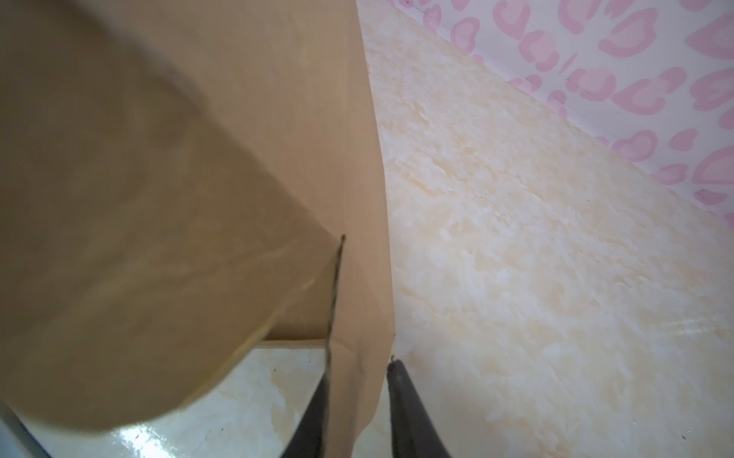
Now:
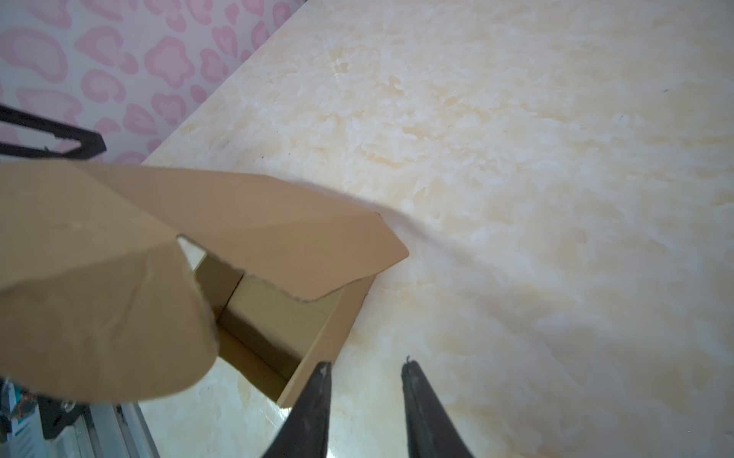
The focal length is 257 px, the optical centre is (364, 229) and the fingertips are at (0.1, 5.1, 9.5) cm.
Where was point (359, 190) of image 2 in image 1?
[398, 207]
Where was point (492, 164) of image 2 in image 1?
[504, 218]
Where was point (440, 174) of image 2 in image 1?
[468, 214]
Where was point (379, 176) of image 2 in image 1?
[416, 198]
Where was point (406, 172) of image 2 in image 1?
[440, 202]
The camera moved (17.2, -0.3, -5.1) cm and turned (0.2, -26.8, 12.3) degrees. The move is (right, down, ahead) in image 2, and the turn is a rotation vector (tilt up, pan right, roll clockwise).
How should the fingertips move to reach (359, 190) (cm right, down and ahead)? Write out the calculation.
Same point in image 1: (398, 207)
Lens distortion: small
With the camera's turn undone = (398, 207) rotated by (-0.2, 26.8, -12.3) degrees = (531, 181)
Disparity in x = 531 - 359 = 172 px
Pixels from centre = 531 - 364 = 167 px
Depth = (focal length * move right - pixels from centre * move ahead) / disparity = (257 * 17.2 - 167 * (-5.1)) / 172 = (4420.4 - (-851.7)) / 172 = 5272.1 / 172 = 30.7 cm
Right of the camera: about -0.6 cm
Down from the camera: about -4.4 cm
Offset = (right, down, depth) - fingertips = (-0.6, -4.4, 30.7) - (0.1, 5.1, 9.5) = (-0.7, -9.5, 21.2) cm
Between the fingers? no
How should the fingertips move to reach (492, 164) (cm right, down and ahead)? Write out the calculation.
Same point in image 1: (504, 218)
Lens distortion: small
With the camera's turn undone = (504, 218) rotated by (-0.2, 26.8, -12.3) degrees = (724, 150)
Disparity in x = 724 - 492 = 232 px
Pixels from centre = 724 - 364 = 360 px
Depth = (focal length * move right - pixels from centre * move ahead) / disparity = (257 * 17.2 - 360 * (-5.1)) / 232 = (4420.4 - (-1836)) / 232 = 6256.4 / 232 = 27.0 cm
Right of the camera: about 13.5 cm
Down from the camera: about -6.4 cm
Offset = (right, down, depth) - fingertips = (13.5, -6.4, 27.0) - (0.1, 5.1, 9.5) = (13.4, -11.5, 17.5) cm
Between the fingers? no
